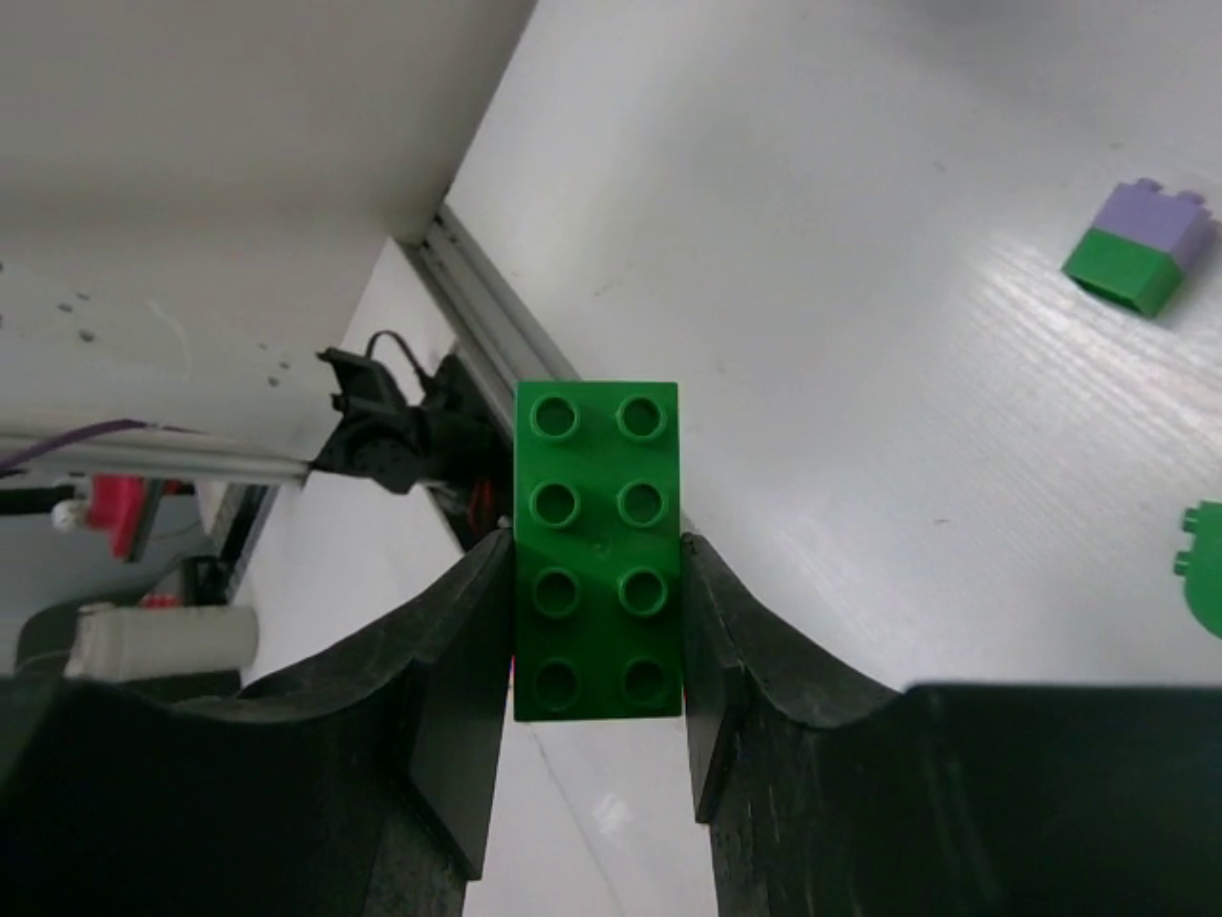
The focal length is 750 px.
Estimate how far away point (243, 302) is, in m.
0.750
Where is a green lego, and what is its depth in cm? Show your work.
Position in the image: (596, 444)
Opposite edges: (597, 383), (597, 717)
Span in pixels = 717 - 383 = 334 px
Physical span ≈ 6.1 cm
Depth = focal length × physical span / span in pixels = 750 × 6.1 / 334 = 13.7 cm
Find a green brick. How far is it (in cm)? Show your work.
Position in the image: (1127, 272)
Opposite edges: (1073, 250), (1172, 291)
Span in pixels = √((1172 - 1073)² + (291 - 250)²) = 107 px
Physical span ≈ 4.0 cm
Depth = focal length × physical span / span in pixels = 750 × 4.0 / 107 = 28.0 cm
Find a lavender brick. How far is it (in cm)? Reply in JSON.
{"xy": [1159, 220], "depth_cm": 27.8}
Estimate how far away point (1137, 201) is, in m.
0.284
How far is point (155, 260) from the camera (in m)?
0.682
